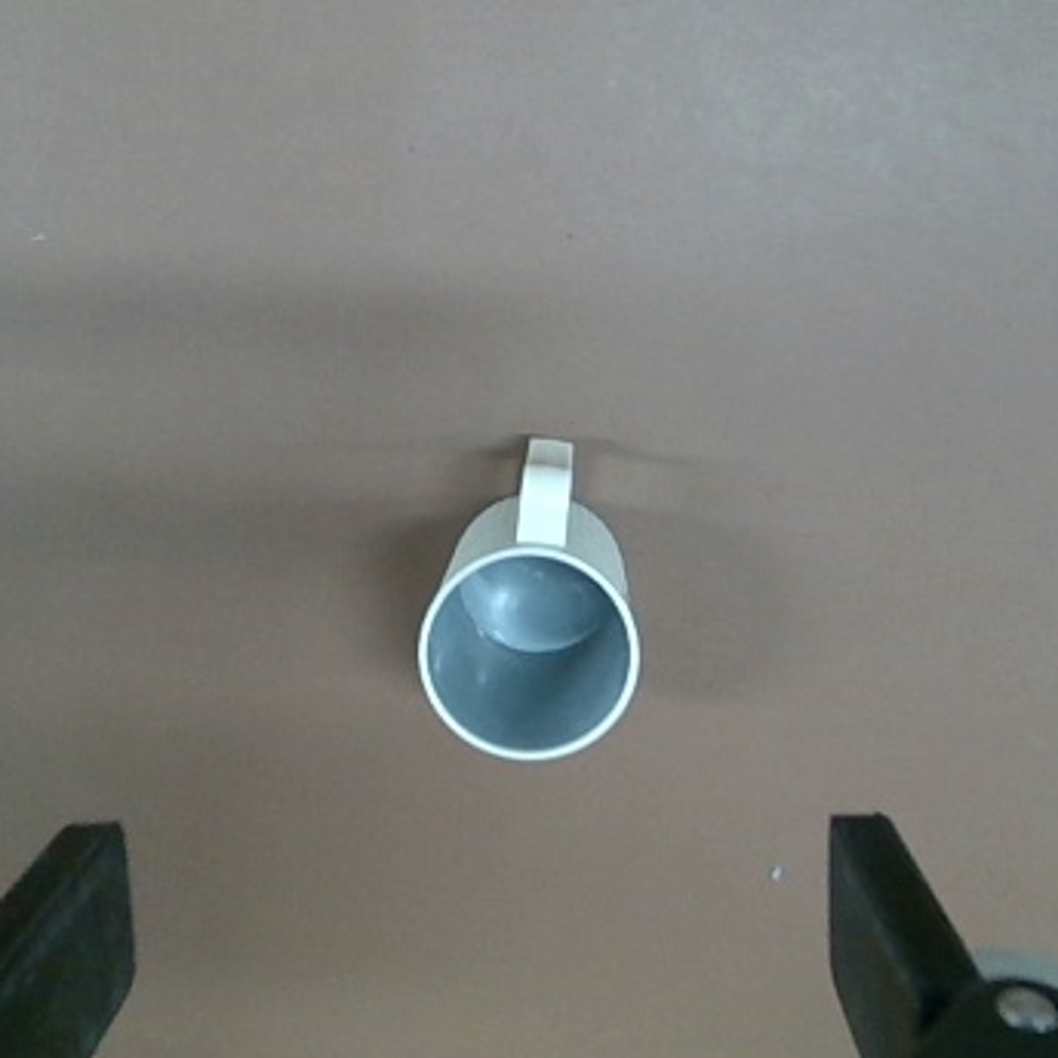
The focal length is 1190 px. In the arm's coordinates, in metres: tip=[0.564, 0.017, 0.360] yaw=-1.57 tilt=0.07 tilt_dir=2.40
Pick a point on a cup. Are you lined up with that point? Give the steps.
Cup: at (530, 656)
Spot straight below the gripper: (566, 401)
Gap right in the image ~ -0.017 m
Gap up in the image ~ -0.113 m
Image right, in the arm's axes = (cos(yaw), sin(yaw)) = (cos(-1.57), sin(-1.57)) = (0.001, -1.000)
Image up, in the arm's axes = (-sin(yaw), cos(yaw)) = (1.000, 0.001)
Move = gap right * image right + gap up * image up = -0.017 * (0.001, -1.000) + (-0.113) * (1.000, 0.001) = (-0.113, 0.017) m
Goal = tip + move = (0.564, 0.017) + (-0.113, 0.017) = (0.451, 0.034) m
Length of the move = sqrt((-0.113)**2 + 0.017**2) = 0.114 m
Lined up (within 0.02 m)? 0.114 >= 0.02, so no
